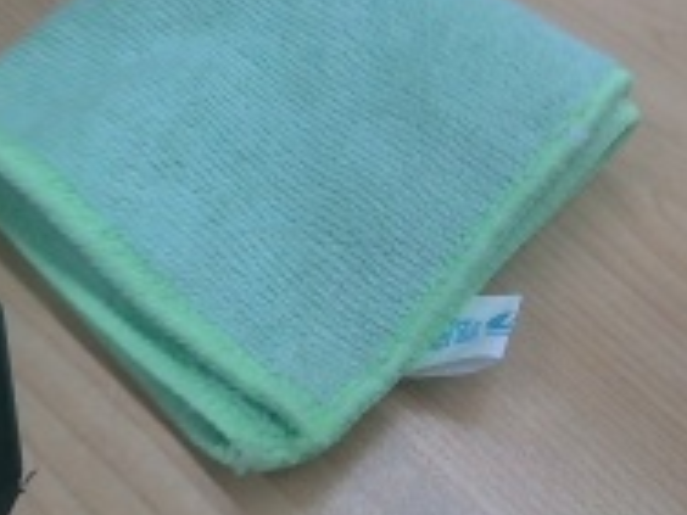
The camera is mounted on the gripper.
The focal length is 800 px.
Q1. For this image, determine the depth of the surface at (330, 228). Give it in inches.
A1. 6.4

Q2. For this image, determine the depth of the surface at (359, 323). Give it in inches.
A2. 6.1

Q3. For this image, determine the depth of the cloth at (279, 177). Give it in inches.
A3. 6.7

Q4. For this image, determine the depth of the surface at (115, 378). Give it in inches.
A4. 6.5

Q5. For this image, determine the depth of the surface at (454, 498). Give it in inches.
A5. 6.0

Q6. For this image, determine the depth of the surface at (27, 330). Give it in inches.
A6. 6.7

